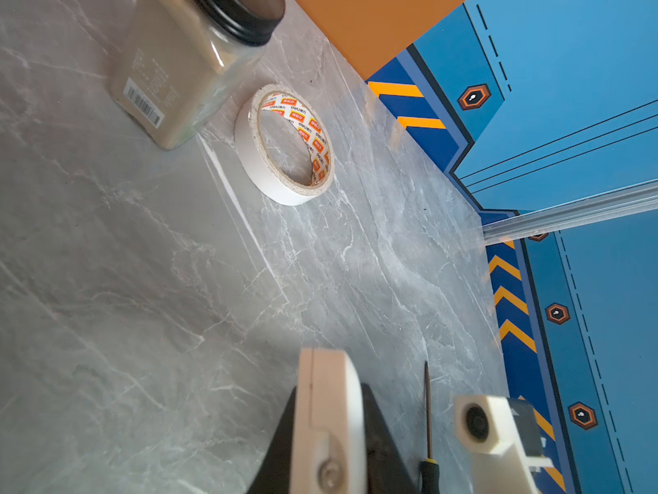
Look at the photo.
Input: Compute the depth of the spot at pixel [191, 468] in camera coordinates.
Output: about 0.154 meters
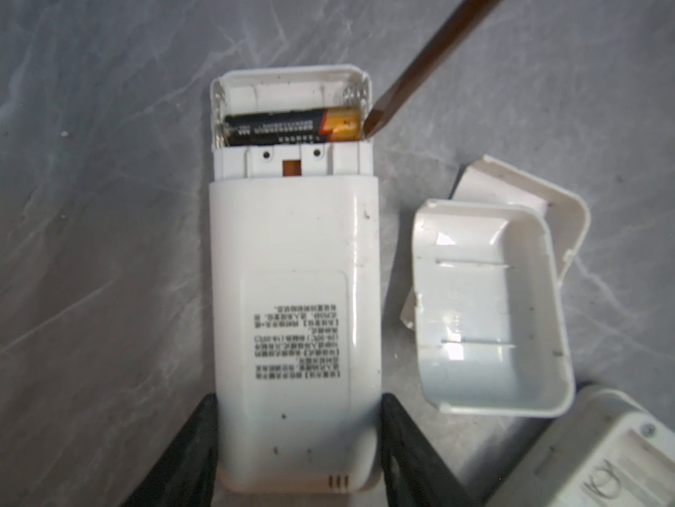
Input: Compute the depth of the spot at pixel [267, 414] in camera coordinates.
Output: about 0.085 meters
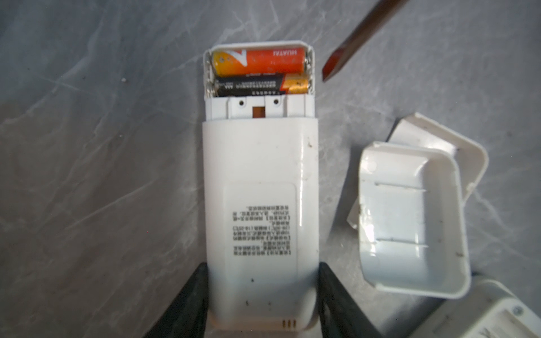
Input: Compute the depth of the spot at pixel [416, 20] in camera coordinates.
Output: about 0.091 meters
